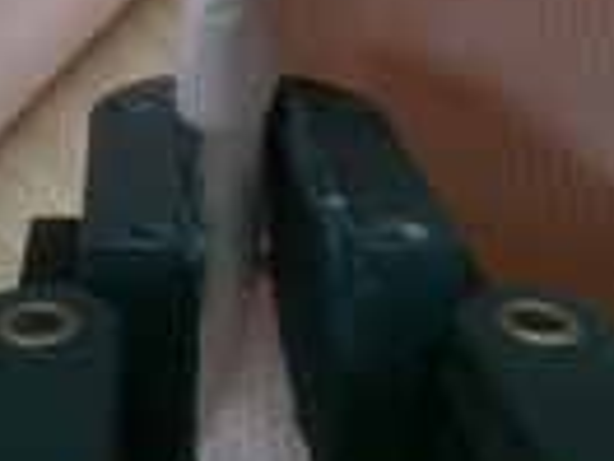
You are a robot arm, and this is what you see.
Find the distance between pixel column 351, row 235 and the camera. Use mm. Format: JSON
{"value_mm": 79}
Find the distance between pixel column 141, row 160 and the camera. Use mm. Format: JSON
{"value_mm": 86}
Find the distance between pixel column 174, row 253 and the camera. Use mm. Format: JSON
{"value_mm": 76}
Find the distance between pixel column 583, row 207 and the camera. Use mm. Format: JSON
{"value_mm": 128}
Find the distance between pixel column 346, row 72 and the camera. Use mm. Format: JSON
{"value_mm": 142}
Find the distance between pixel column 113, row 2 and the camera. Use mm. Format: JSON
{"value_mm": 156}
